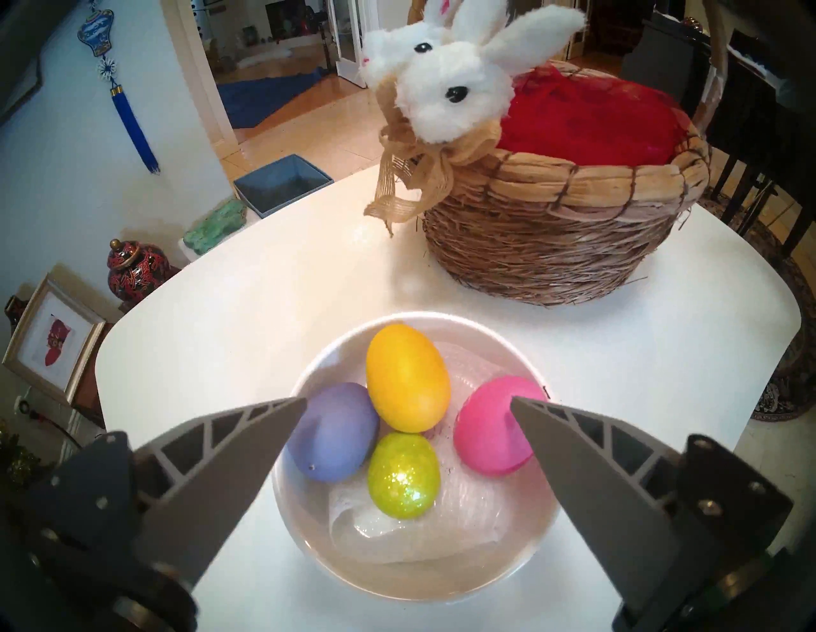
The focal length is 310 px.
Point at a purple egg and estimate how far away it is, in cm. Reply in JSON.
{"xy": [332, 437], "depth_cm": 13.5}
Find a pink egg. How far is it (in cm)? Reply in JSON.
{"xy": [491, 444], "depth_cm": 13.9}
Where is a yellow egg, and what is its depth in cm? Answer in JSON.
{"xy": [406, 374], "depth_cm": 14.2}
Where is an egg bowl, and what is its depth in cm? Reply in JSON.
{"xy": [451, 578], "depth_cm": 11.1}
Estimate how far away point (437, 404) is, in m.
0.145
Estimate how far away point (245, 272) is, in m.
0.286
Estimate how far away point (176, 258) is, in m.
1.172
